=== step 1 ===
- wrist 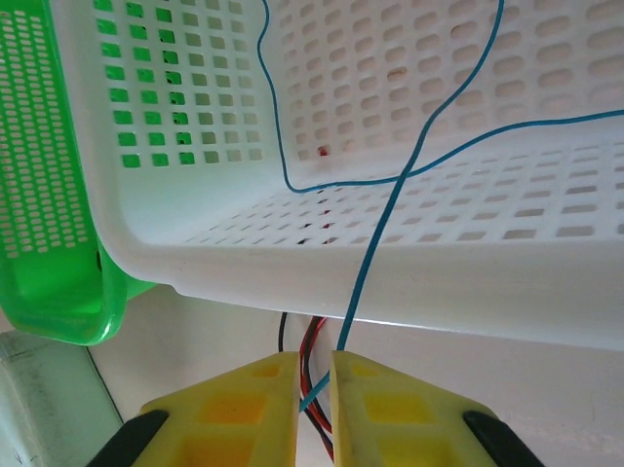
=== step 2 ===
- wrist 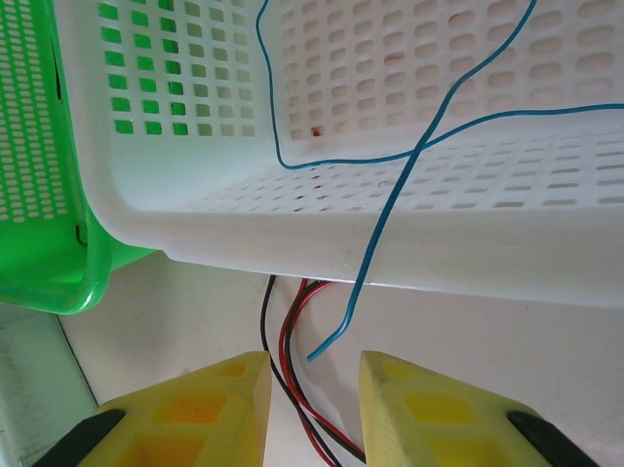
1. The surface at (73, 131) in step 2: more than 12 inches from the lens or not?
Nope
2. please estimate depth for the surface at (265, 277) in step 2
10.5 inches
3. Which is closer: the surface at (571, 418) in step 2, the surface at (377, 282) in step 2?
The surface at (377, 282) in step 2
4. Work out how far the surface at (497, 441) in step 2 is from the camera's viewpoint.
2.3 inches
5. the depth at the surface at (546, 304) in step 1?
2.8 inches
